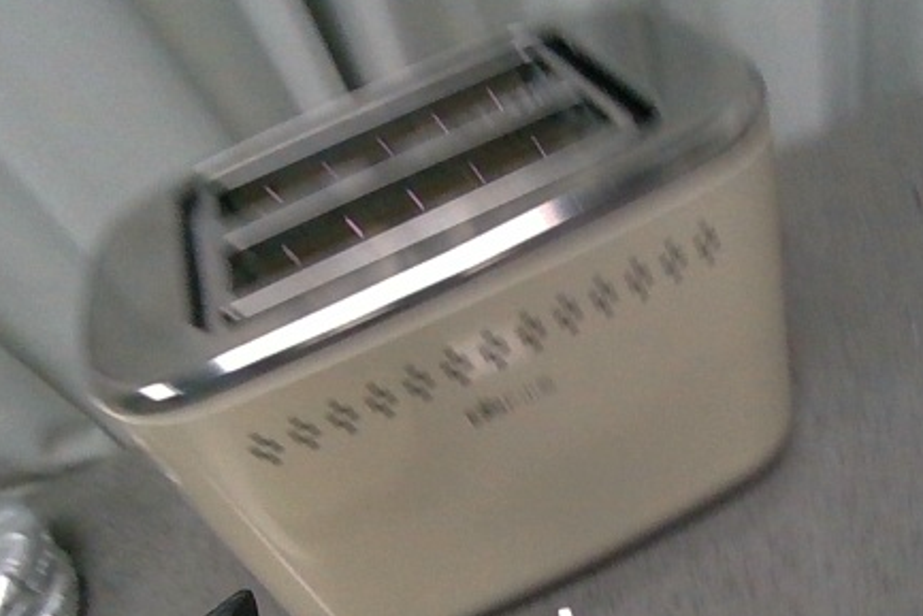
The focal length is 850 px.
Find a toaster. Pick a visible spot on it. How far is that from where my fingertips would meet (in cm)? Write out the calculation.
Where the fingertips would meet: at (592, 614), depth ≈ 10.0 cm
Toaster: at (446, 337), depth ≈ 26.3 cm
Forward = object depth - fingertip depth = 26.3 - 10.0 = 16.3 cm
Right of the fingertips ≈ -3.2 cm
Down from the fingertips ≈ -4.9 cm
Distance = sqrt(forward^2 + right^2 + down^2) = sqrt(16.3^2 + (-3.2)^2 + (-4.9)^2) = 17.3 cm
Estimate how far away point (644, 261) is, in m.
0.273
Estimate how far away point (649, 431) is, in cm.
32.8
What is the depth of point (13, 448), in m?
0.506
